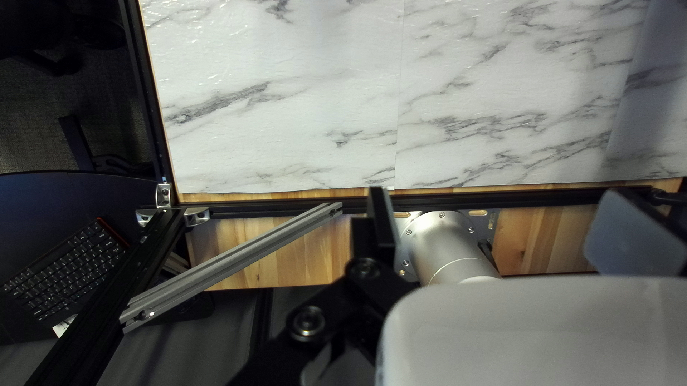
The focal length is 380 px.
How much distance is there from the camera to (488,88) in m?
0.498

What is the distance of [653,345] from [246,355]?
969mm

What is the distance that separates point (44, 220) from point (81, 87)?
29.23 inches

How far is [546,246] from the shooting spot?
61.0 centimetres

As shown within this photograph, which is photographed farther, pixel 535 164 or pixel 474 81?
pixel 535 164

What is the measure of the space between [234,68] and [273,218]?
21.5 centimetres

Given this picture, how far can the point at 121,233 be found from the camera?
75.5 centimetres

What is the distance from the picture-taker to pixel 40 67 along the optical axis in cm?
116.9

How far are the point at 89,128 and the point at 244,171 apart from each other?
1.123m

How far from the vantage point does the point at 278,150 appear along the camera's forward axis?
1.679ft

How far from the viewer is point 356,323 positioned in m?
0.099

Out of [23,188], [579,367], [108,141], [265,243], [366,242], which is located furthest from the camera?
[108,141]

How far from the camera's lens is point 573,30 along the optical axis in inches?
18.78

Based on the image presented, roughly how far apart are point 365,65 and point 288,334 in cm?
43.4

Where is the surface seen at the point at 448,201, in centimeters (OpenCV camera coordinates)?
(16.7, 1.1, 55.7)

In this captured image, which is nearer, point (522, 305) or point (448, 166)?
point (522, 305)

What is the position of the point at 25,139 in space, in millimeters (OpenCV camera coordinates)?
(-1092, -192, 1331)

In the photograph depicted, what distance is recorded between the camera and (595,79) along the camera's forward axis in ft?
1.658

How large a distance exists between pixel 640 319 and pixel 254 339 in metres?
0.989

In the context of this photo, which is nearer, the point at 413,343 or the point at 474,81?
the point at 413,343

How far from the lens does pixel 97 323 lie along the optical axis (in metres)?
0.320

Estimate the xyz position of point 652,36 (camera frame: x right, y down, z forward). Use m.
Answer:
(0.411, -0.204, 0.488)

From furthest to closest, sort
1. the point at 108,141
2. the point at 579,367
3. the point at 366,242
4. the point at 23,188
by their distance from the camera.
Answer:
the point at 108,141, the point at 23,188, the point at 366,242, the point at 579,367
